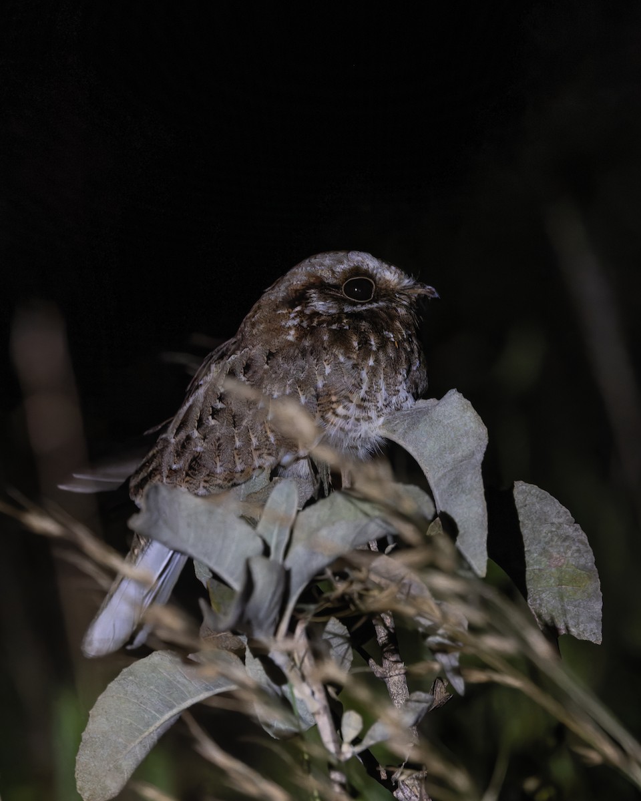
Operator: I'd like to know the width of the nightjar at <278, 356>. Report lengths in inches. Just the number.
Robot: 2.6
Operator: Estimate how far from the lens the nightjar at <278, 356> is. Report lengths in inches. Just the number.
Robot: 13.2
